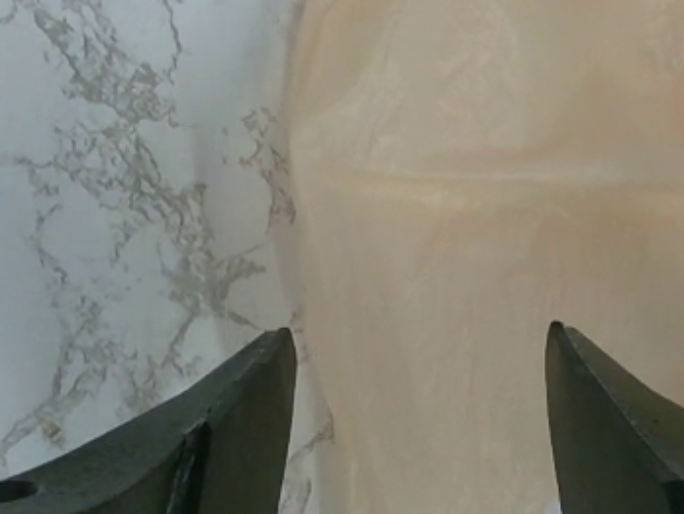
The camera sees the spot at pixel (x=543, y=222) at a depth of 33.3 centimetres.
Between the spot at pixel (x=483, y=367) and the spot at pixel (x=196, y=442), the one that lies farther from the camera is the spot at pixel (x=483, y=367).
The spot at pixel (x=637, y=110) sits 35.8 centimetres from the camera.
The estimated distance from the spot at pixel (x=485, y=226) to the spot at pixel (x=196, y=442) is 23.8 centimetres.
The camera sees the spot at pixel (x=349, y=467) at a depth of 28.2 centimetres.
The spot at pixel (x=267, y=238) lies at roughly 27.6 centimetres from the camera.
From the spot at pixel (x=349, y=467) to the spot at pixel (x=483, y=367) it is 7.1 centimetres.
